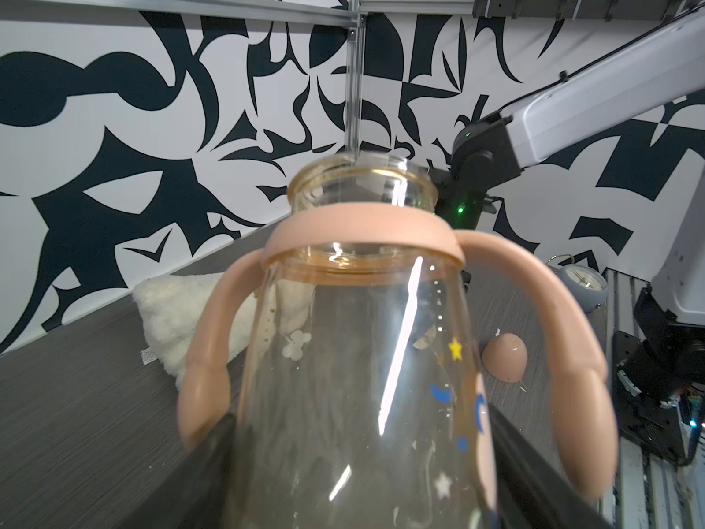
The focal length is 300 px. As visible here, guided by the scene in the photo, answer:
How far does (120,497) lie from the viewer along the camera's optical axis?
31.0 cm

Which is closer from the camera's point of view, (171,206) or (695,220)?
(695,220)

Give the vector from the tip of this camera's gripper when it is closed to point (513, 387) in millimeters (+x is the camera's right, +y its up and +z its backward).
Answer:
(231, -118, -331)

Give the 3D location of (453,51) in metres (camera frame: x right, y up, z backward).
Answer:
(0.232, 0.457, -0.660)

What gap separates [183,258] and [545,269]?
2.208ft

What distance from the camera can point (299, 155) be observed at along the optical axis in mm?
780

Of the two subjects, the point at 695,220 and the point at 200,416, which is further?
the point at 695,220

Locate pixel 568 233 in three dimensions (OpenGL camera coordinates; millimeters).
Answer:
(509, 68, -686)

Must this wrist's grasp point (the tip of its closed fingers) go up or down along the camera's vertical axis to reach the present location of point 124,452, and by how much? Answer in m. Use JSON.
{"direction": "down", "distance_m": 0.148}

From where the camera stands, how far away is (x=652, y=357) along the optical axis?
1.268 feet

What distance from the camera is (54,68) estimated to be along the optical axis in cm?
38.6

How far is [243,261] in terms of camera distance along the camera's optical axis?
9.8 cm

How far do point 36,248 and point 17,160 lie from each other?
11.8cm

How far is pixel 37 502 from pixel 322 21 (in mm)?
862

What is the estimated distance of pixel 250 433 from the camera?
7.2cm

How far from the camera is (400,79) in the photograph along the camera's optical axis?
0.756m

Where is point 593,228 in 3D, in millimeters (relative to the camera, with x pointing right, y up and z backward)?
(542, 77, -653)

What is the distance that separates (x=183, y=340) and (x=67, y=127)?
1.097 ft

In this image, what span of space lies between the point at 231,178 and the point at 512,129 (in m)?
0.560

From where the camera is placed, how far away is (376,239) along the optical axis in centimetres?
7.8

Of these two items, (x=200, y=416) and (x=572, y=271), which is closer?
(x=200, y=416)

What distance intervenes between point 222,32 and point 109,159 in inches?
11.19

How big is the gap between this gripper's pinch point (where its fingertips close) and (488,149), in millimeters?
279

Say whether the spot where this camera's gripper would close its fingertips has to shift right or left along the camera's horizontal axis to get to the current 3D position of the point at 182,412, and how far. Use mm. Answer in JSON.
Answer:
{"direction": "left", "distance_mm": 50}

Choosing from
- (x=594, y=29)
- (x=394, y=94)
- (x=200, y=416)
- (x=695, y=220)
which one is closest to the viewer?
(x=200, y=416)

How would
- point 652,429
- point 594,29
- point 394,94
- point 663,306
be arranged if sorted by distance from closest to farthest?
point 663,306 → point 652,429 → point 594,29 → point 394,94

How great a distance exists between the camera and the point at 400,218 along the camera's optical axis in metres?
0.082
